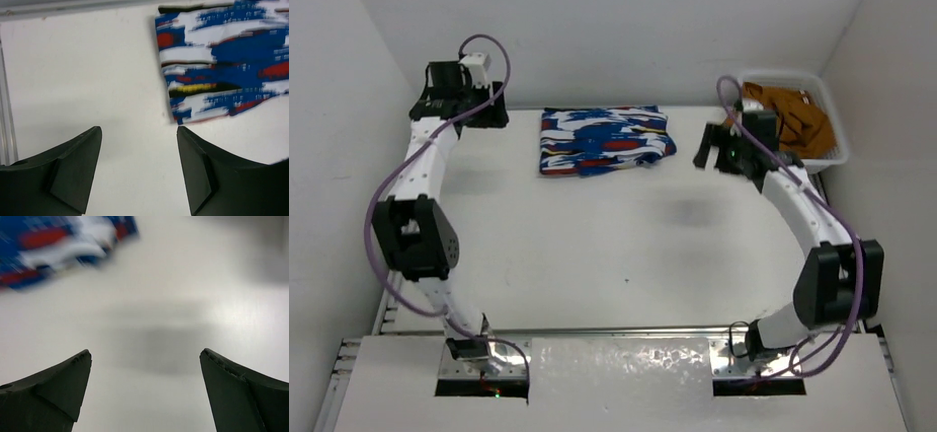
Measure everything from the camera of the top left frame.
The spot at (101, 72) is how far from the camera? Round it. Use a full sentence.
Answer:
The spot at (101, 72) has a depth from the camera of 0.37 meters.
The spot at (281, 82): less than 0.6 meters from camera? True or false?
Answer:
true
